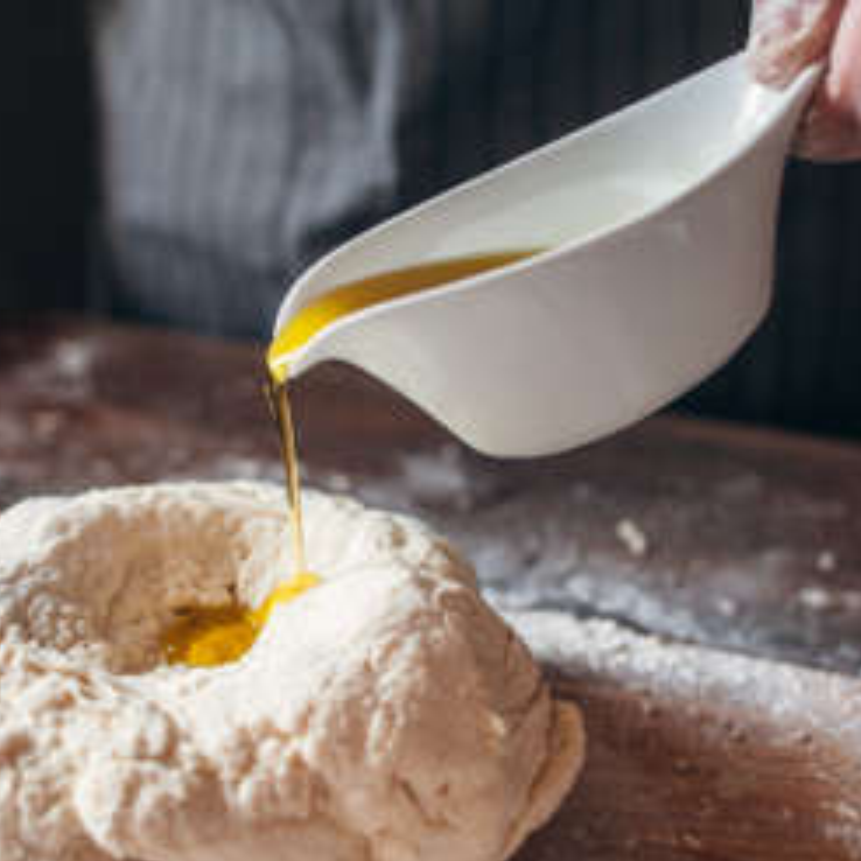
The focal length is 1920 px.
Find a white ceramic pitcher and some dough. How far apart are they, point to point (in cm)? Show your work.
White ceramic pitcher: pixel (593, 281), depth ≈ 56.3 cm
Dough: pixel (180, 771), depth ≈ 54.7 cm
Gap across the image ≈ 18.6 cm
Depth gap = 56.3 − 54.7 = 1.6 cm
Total distance = √(gap across the image² + depth gap²) = √(18.6² + 1.6²) = 18.7 cm
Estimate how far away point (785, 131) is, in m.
0.571
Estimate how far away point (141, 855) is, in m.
0.541
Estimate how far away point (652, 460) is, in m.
0.818
